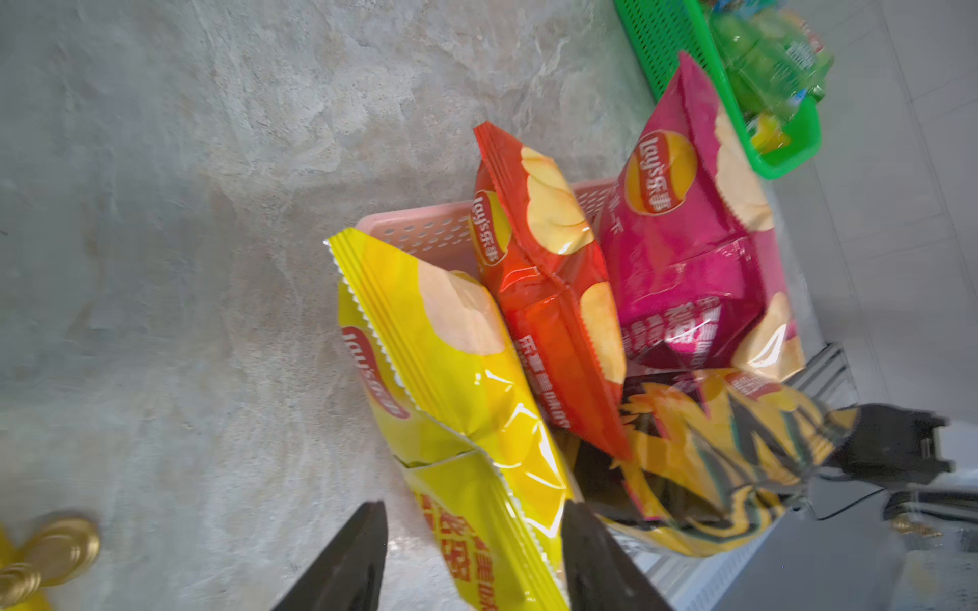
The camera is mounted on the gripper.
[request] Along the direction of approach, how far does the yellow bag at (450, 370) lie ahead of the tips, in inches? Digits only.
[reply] 1.3
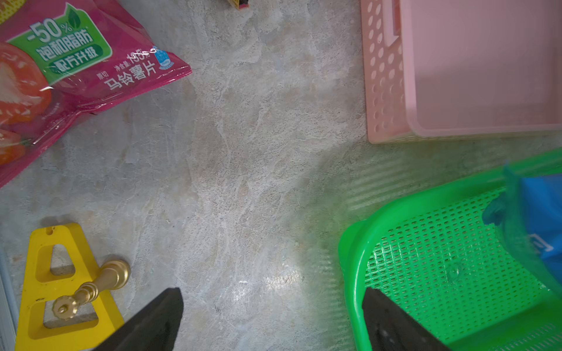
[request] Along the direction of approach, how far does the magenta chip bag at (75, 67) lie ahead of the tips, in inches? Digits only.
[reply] 4.8
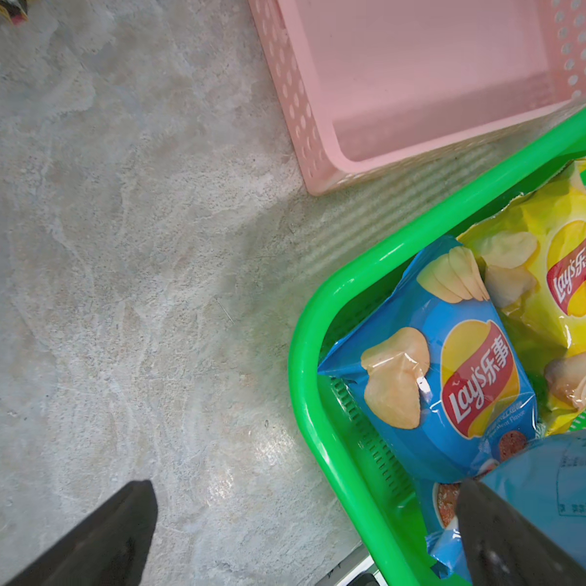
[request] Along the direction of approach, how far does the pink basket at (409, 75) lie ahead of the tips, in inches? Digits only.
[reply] 11.6
